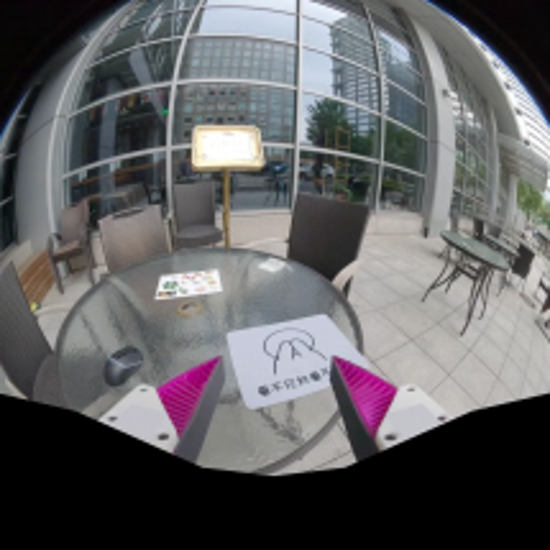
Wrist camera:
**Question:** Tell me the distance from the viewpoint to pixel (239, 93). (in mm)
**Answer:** 2242 millimetres

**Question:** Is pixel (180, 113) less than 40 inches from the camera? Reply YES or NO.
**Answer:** NO

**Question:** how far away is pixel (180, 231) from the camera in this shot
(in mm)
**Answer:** 2376 millimetres

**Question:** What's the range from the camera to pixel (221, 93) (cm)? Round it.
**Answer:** 217 centimetres

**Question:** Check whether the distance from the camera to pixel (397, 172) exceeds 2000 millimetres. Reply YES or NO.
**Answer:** YES

